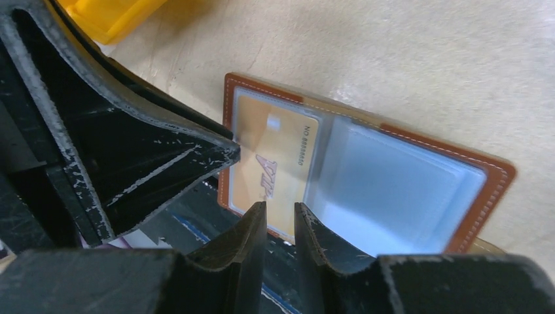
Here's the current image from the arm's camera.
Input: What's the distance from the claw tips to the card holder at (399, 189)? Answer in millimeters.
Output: My estimate: 61 millimeters.
